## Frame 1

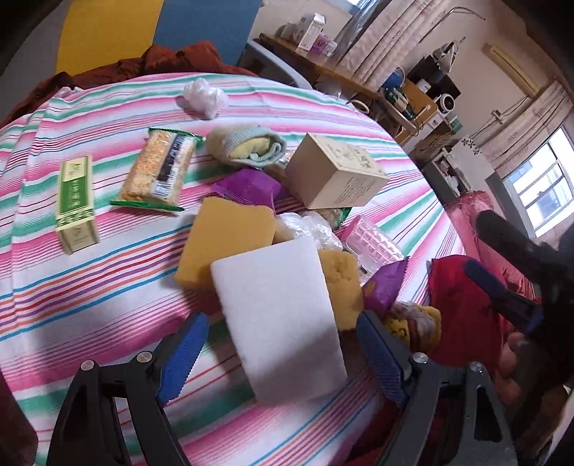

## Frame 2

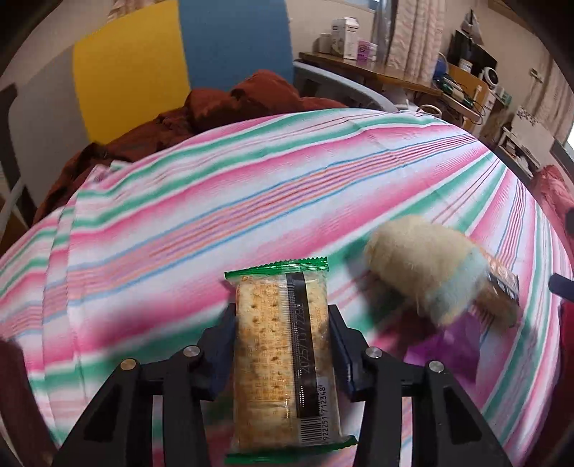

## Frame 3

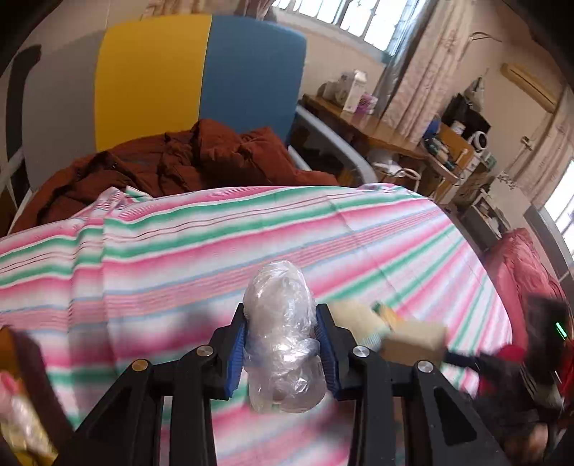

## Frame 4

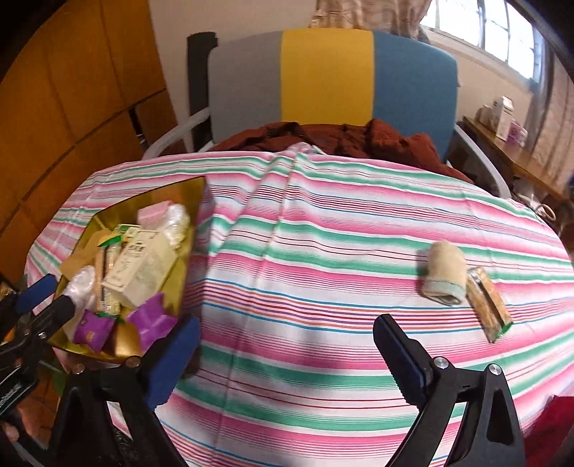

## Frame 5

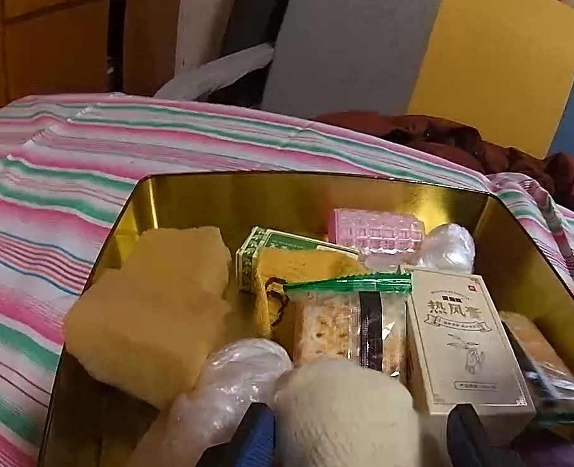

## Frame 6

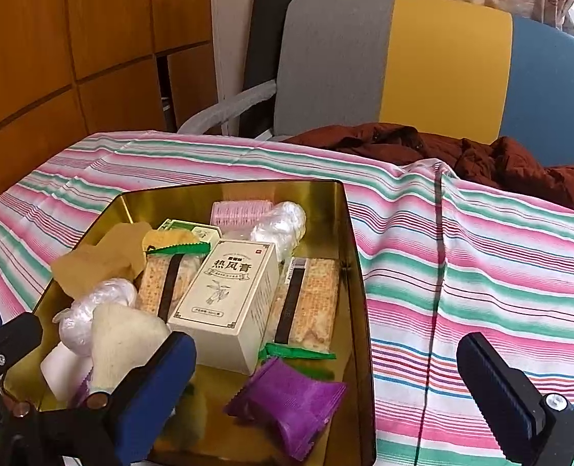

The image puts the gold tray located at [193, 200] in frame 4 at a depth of 34 centimeters.
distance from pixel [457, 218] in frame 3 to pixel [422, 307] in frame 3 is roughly 256 centimeters
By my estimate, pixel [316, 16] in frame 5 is 90 centimeters from the camera.
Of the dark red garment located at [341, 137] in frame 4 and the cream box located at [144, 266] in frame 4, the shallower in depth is the cream box.
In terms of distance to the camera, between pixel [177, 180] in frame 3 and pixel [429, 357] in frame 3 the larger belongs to pixel [177, 180] in frame 3.
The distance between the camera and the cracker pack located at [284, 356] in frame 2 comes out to 9 centimeters.
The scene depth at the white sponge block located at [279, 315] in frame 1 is 11 centimeters.
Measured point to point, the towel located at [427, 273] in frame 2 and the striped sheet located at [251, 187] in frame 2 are 15 centimeters apart.
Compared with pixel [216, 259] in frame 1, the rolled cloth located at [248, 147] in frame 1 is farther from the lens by 3 centimeters.
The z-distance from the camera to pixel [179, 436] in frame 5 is 11 centimeters.
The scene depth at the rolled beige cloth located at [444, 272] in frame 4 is 20 centimeters.
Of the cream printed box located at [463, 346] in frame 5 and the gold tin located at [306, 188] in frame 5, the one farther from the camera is the gold tin.
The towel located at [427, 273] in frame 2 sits 9 centimeters from the camera.
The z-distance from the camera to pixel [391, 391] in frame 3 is 5 centimeters.
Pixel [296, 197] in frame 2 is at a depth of 18 centimeters.
